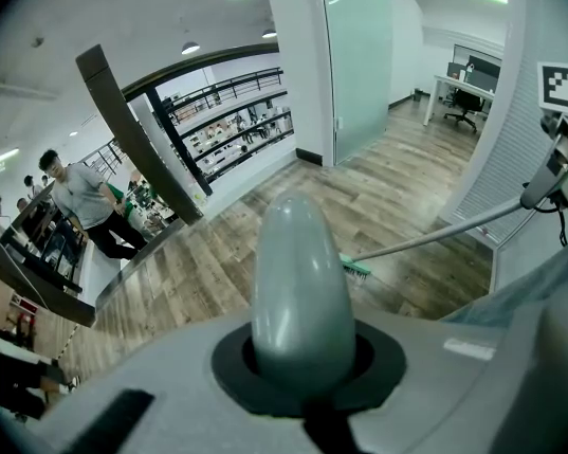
- Depth of point (x=367, y=298) from the viewer? Report lengths in millimeters. Tell me briefly.
- Maybe 618 mm.
- What's the camera depth reading for point (x=297, y=128)? Report lengths in millimeters. Tell me briefly.
- 1188 mm.
- Tell me which of point (x=162, y=248) and point (x=376, y=280) sits nearer to the lens. Answer in a sentence.
- Point (x=376, y=280) is the nearer one.
- How far into the scene is point (x=424, y=306), counting from the camera? Report lengths in millimeters. Answer in a sentence.
- The camera is 516 mm from point (x=424, y=306).
- Depth estimate for point (x=405, y=175), please. Report lengths in millimeters. Tell me briefly.
- Close to 1016 mm.
